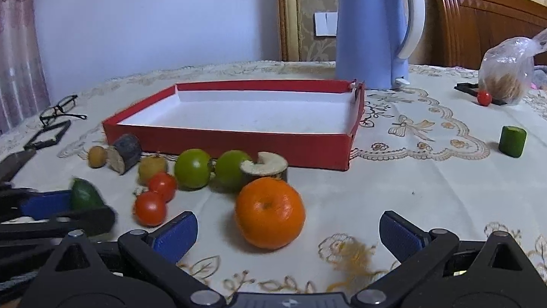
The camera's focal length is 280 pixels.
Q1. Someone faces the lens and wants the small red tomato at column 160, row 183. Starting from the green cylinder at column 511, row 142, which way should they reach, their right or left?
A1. right

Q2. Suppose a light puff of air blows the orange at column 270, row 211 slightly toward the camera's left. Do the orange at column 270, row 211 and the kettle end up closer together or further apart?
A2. further apart

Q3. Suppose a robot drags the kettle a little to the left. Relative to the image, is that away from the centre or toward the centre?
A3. toward the centre

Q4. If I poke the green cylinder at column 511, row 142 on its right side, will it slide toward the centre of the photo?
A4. yes

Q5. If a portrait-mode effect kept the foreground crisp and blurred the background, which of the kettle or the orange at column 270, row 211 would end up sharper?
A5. the orange

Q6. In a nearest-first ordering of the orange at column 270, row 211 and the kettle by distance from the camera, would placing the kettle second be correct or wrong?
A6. correct

